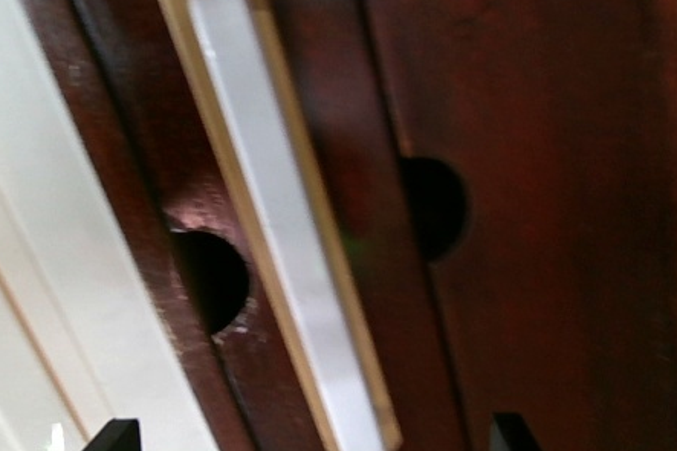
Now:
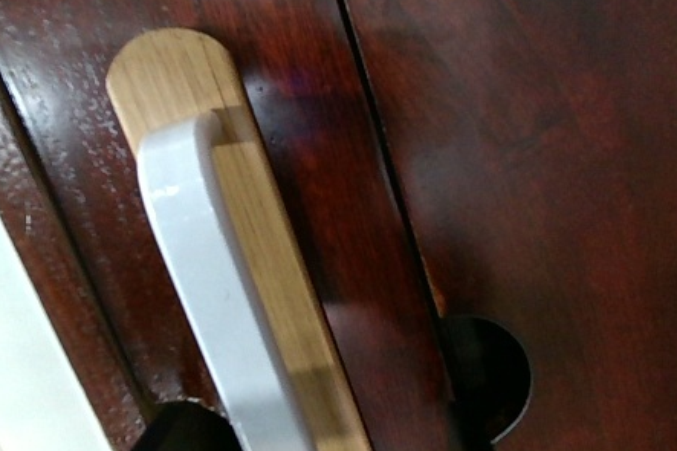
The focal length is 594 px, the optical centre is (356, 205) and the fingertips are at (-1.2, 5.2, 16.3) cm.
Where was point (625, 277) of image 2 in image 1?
[539, 129]
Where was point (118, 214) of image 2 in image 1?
[150, 69]
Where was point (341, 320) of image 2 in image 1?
[329, 158]
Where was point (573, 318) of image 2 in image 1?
[503, 160]
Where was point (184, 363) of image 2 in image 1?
[200, 198]
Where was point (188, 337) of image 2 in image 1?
[206, 175]
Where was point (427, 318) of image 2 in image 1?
[393, 157]
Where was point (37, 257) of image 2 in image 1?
[82, 104]
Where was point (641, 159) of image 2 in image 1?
[552, 38]
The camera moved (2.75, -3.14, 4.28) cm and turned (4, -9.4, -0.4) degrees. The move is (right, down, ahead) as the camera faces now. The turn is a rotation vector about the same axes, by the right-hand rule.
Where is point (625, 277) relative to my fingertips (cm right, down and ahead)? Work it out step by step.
Same point in image 1: (539, 129)
Lens distortion: small
Corrected for the turn = (539, 129) rotated by (-4, 9.4, 0.4) degrees = (651, 169)
Parallax in y = 169 − 277 = -108 px
Pixels from centre = 169 − 205 = -36 px
Depth = (focal length × move down − pixels from centre × move ahead) ÷ parallax = (594 × (-3.14) − (-36) × 4.28) ÷ (-108) = (-1865.16 − (-154.08)) ÷ (-108) = -1711.08 ÷ (-108) = 15.8 cm
Right of the camera = (x − centre x) × depth ÷ focal length = (625 − 356) × 15.8 ÷ 594 = 7.2 cm
Down from the camera = (y − centre y) × depth ÷ focal length = (277 − 205) × 15.8 ÷ 594 = 1.9 cm
From the fingertips = (right, down, depth) − fingertips = (7.2, 1.9, 15.8) − (-1.2, 5.2, 16.3) = (8.4, -3.3, -0.5) cm
If I closed now, would that point be between the fingertips? no
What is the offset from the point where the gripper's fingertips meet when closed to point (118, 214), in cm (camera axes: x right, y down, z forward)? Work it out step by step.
Same point in image 1: (150, 69)
Lens distortion: small
Corrected for the turn = (150, 69) rotated by (-4, 9.4, 0.4) degrees = (257, 116)
Parallax in x = 257 − 118 = 139 px
Pixels from centre = 257 − 356 = -99 px
Depth = (focal length × move right − pixels from centre × move ahead) ÷ parallax = (594 × 2.75 − (-99) × 4.28) ÷ 139 = (1633.5 − (-423.72)) ÷ 139 = 2057.22 ÷ 139 = 14.8 cm
Right of the camera = (x − centre x) × depth ÷ focal length = (118 − 356) × 14.8 ÷ 594 = -5.9 cm
Down from the camera = (y − centre y) × depth ÷ focal length = (214 − 205) × 14.8 ÷ 594 = 0.2 cm
From the fingertips = (right, down, depth) − fingertips = (-5.9, 0.2, 14.8) − (-1.2, 5.2, 16.3) = (-4.7, -5.0, -1.5) cm
If I closed now, would that point be between the fingertips? no
